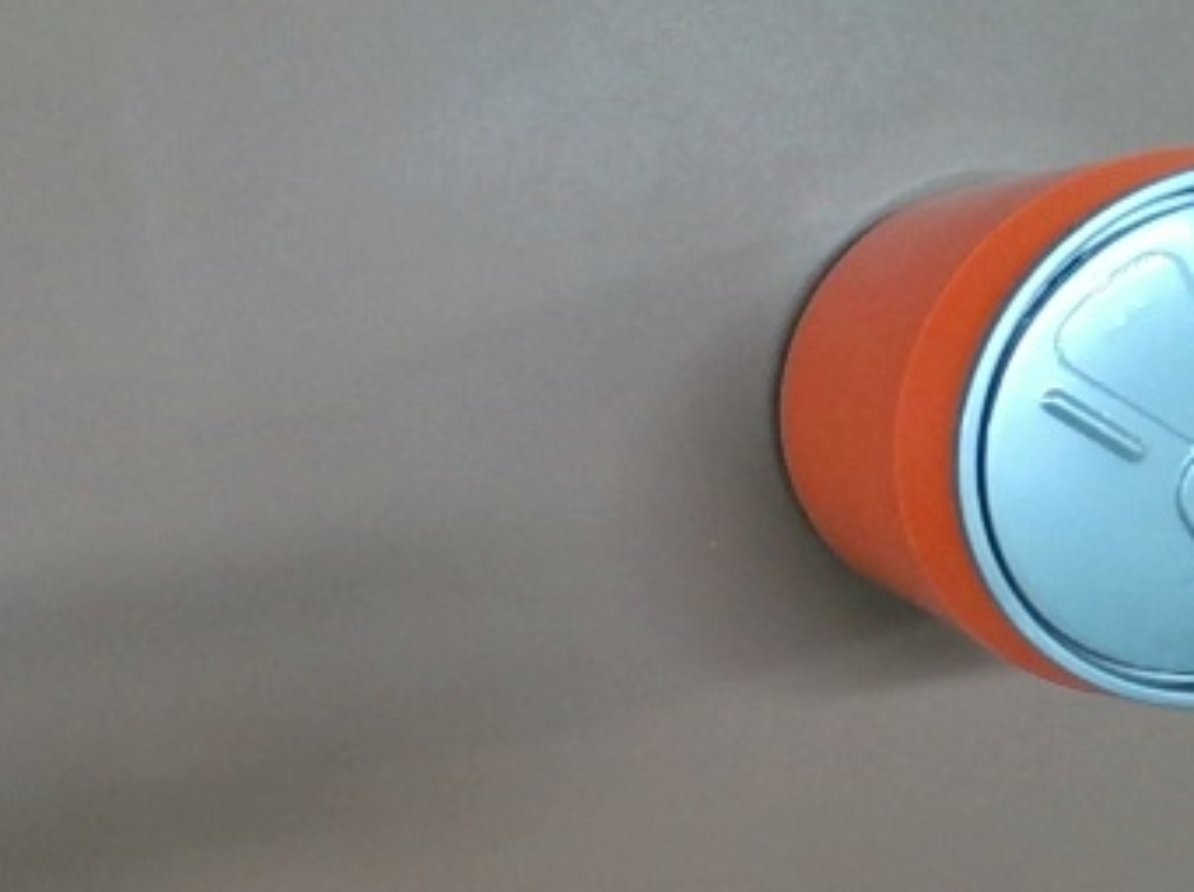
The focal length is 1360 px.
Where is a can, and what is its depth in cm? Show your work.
Location: (1164, 421)
Endpoints: (1146, 155), (1146, 701)
Span in pixels = 701 − 155 = 546 px
Physical span ≈ 16.5 cm
Depth = focal length × physical span ÷ span in pixels = 1360 × 16.5 ÷ 546 = 41.1 cm
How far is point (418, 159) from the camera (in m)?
0.574
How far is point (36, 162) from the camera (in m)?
0.578
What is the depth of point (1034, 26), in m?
0.557
